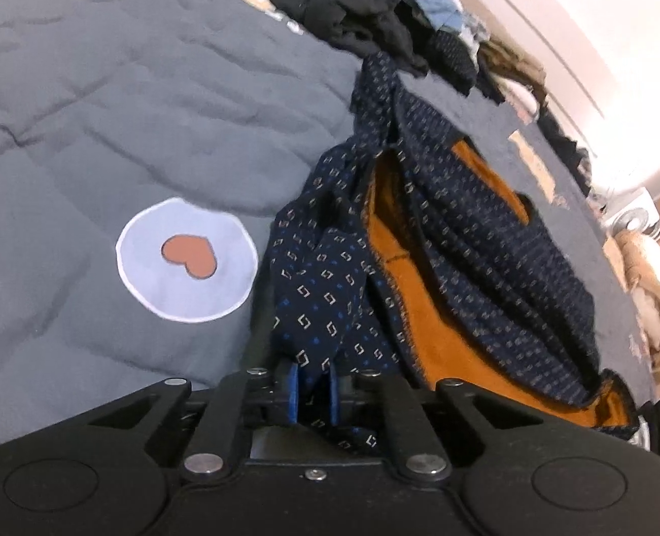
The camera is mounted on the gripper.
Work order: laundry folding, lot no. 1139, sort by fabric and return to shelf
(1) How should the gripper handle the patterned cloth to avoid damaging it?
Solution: Grip gently and lift slowly
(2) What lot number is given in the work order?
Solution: 1139
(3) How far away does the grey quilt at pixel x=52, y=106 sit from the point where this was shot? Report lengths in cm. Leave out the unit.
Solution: 15.6
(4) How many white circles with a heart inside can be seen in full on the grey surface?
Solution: One
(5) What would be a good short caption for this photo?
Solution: Gripper holding a patterned garment on a bed
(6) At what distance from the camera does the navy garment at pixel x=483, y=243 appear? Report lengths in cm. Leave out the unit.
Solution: 30.1
